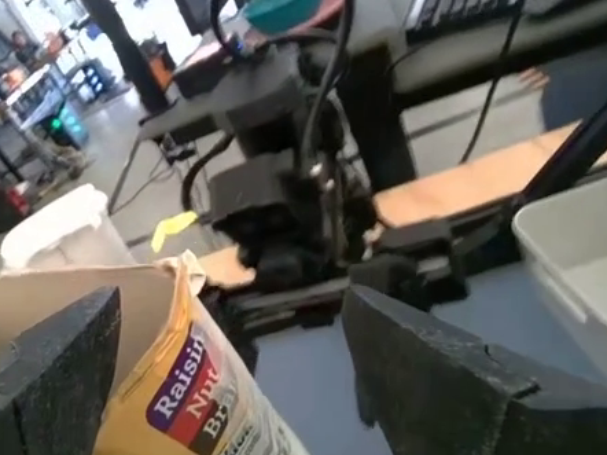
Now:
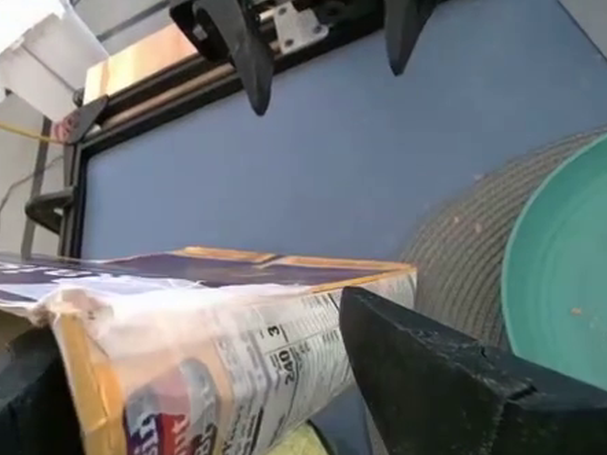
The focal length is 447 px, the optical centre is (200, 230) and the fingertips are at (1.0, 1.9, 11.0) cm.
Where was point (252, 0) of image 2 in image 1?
[238, 306]
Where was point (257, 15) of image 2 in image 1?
[242, 318]
